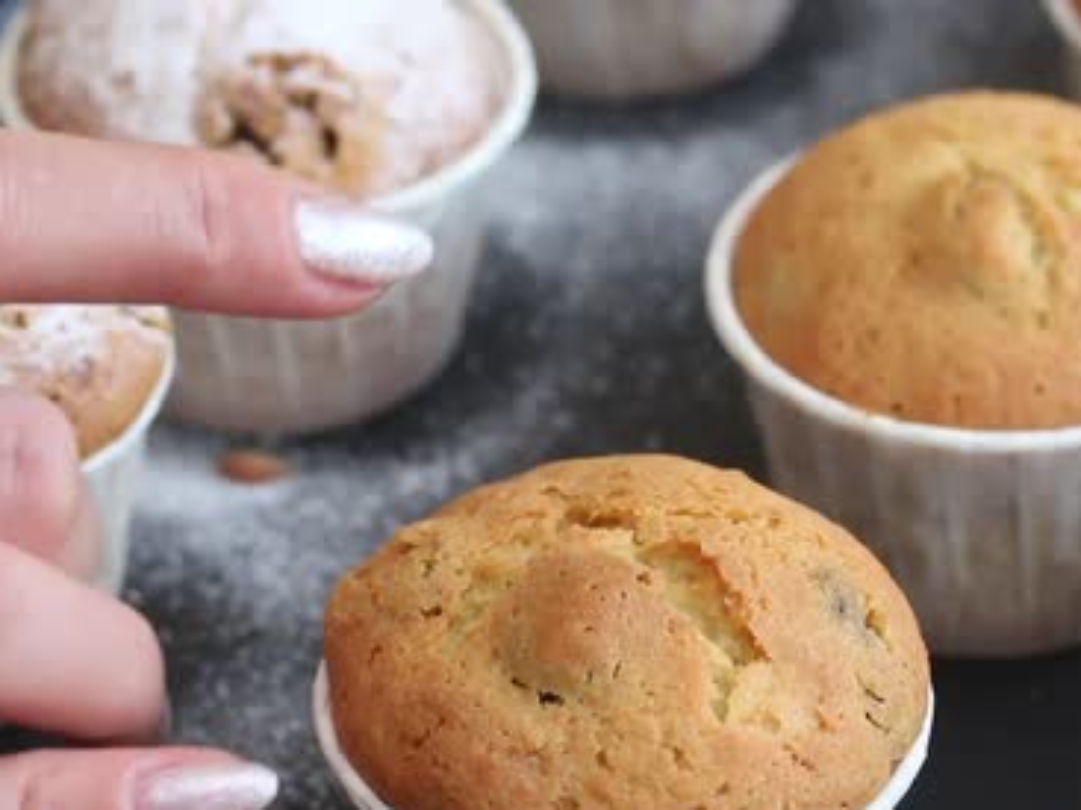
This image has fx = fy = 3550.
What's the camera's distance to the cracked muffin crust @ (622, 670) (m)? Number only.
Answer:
0.388
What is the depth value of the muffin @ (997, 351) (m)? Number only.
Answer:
0.444
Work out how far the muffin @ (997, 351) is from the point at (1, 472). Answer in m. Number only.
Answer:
0.126
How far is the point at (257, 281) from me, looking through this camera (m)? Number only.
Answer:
0.415
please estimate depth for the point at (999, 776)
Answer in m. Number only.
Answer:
0.446
